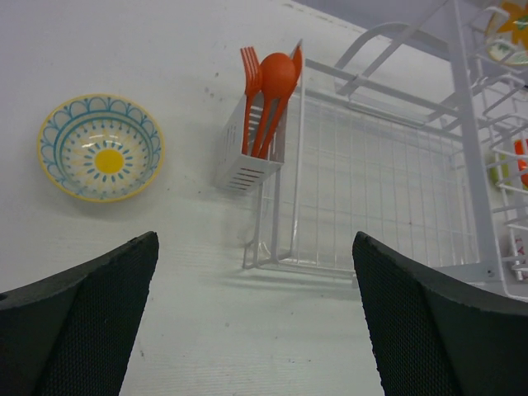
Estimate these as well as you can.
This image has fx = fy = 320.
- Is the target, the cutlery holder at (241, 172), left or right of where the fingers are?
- Left.
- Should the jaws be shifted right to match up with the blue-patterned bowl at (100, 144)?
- No.
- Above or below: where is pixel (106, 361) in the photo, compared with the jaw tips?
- Below.
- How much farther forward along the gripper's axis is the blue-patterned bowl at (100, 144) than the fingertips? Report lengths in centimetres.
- 21.7 centimetres.
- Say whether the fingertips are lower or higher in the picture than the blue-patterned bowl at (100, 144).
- Lower.
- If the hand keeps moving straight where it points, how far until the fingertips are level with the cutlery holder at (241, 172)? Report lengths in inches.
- 7.2 inches.
